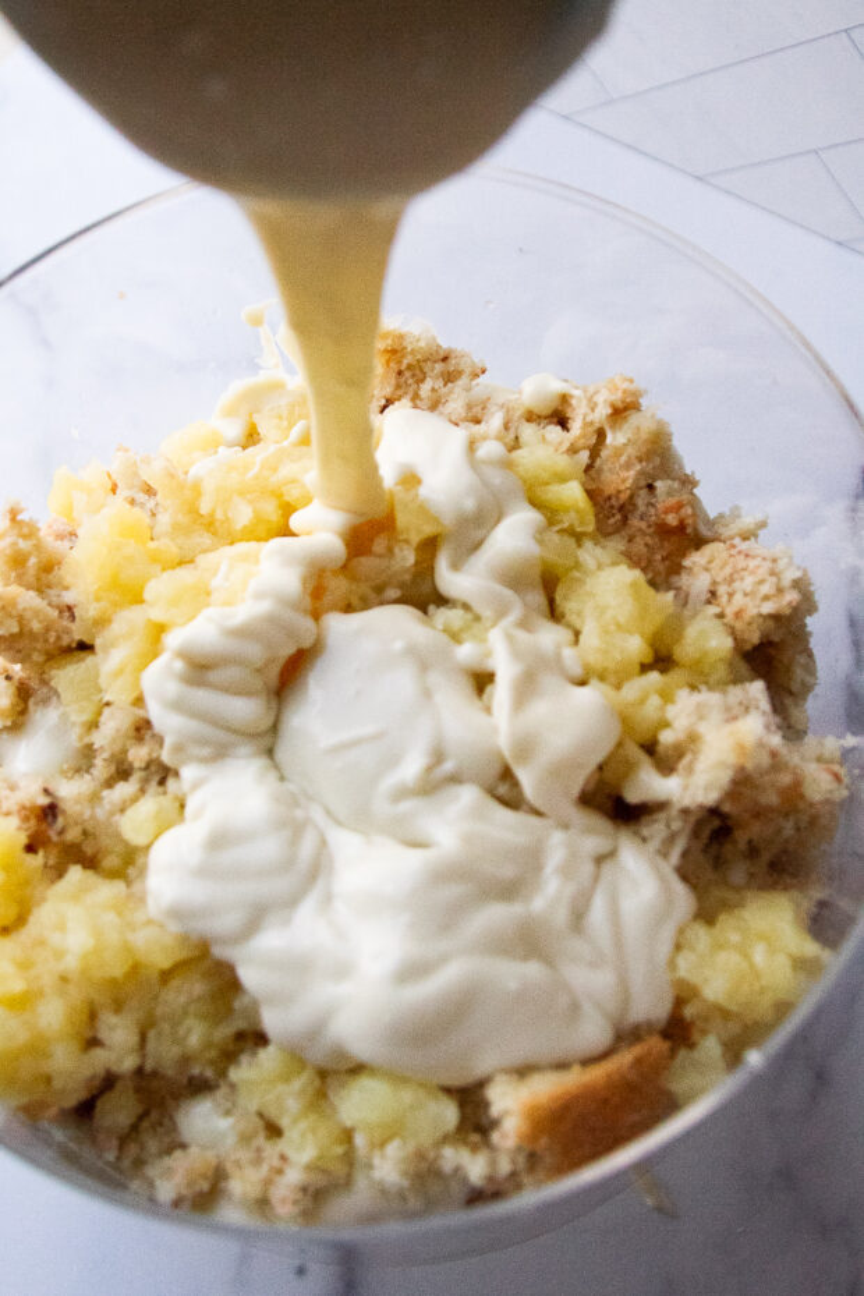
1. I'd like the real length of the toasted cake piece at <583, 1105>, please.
0.037m
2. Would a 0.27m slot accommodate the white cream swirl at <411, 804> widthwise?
yes
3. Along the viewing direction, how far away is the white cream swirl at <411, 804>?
0.395m
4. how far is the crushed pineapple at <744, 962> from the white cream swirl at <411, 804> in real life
0.080m
